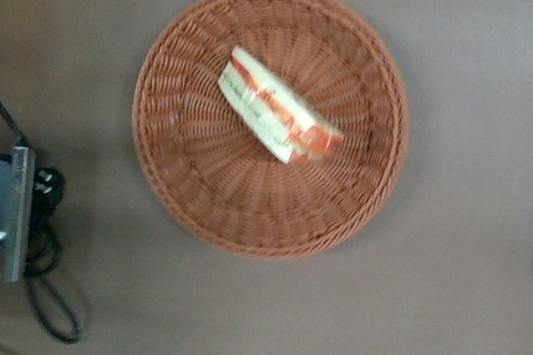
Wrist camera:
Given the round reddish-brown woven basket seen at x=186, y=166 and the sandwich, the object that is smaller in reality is the sandwich.
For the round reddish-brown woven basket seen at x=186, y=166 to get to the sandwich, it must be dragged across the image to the right.
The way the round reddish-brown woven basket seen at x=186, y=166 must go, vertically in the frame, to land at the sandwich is up.
